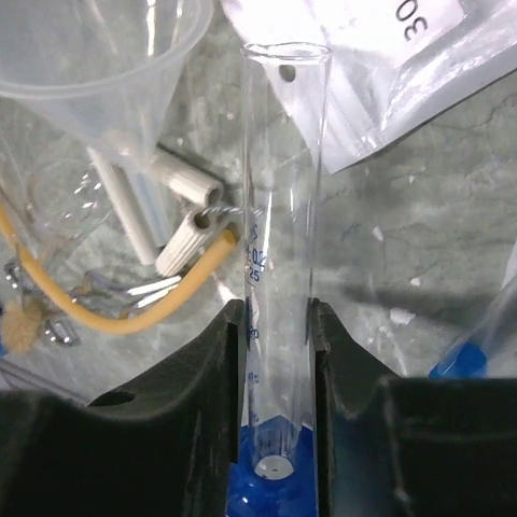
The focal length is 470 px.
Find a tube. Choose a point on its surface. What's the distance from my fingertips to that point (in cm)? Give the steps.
Where the fingertips would meet: pixel (282, 315), depth ≈ 14.9 cm
Tube: pixel (287, 69), depth ≈ 11.8 cm
Ahead = object depth - fingertip depth = 11.8 - 14.9 = -3.1 cm
Right of the fingertips ≈ 0.2 cm
Down from the fingertips ≈ -6.6 cm
Total distance = √(ahead² + right² + down²) = √((-3.1)² + 0.2² + (-6.6)²) = 7.3 cm
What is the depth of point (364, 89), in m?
0.11
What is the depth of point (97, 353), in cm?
34.2
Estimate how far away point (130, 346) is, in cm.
29.4
